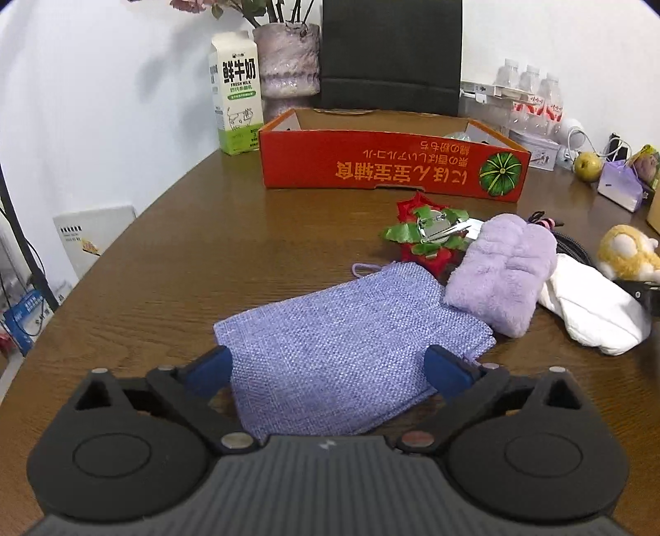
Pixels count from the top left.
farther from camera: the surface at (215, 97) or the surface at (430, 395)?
surface at (215, 97)

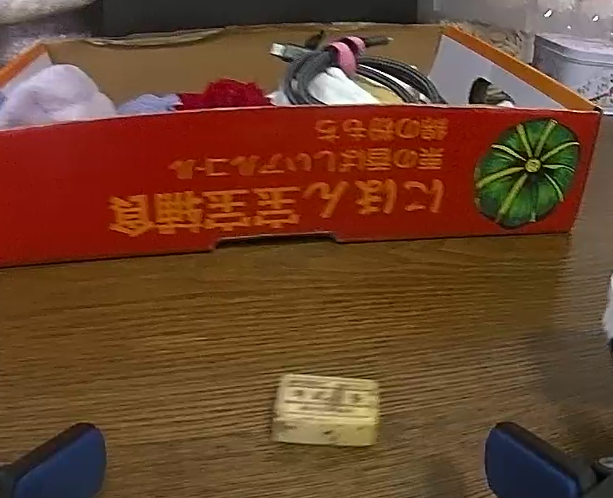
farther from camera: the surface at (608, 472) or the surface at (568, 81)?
surface at (568, 81)

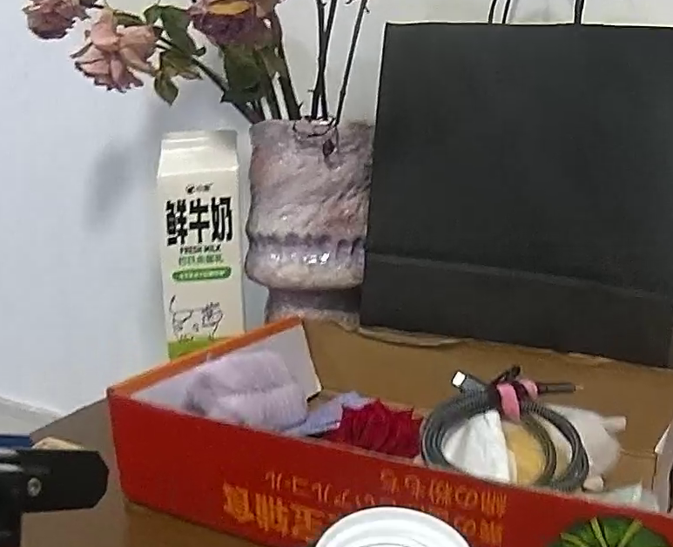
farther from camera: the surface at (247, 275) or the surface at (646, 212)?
surface at (247, 275)

